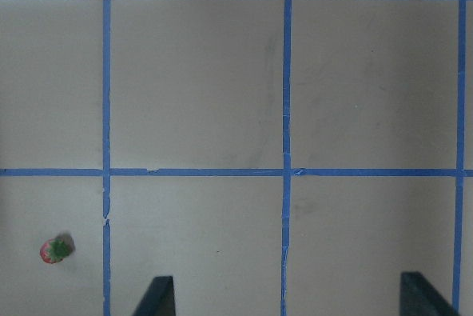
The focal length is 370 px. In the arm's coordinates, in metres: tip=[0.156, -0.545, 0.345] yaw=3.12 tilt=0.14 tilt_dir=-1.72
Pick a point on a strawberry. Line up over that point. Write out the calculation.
Strawberry: pixel (56, 248)
Spot straight below the gripper: (264, 199)
Gap right in the picture ≈ -0.273 m
Gap up in the picture ≈ -0.055 m
Picture right, in the arm's axes = (cos(yaw), sin(yaw)) = (cos(3.12), sin(3.12)) = (-1.000, 0.022)
Picture up, in the arm's axes = (-sin(yaw), cos(yaw)) = (-0.022, -1.000)
Move = gap right × picture right + gap up × picture up = -0.273 × (-1.000, 0.022) + (-0.055) × (-0.022, -1.000) = (0.274, 0.049) m
New position = tip + move = (0.156, -0.545) + (0.274, 0.049) = (0.430, -0.496) m
Length of the move = √(0.274² + 0.049²) = 0.278 m
Lined up before the move (within 0.02 m)? 0.278 ≥ 0.02, so no
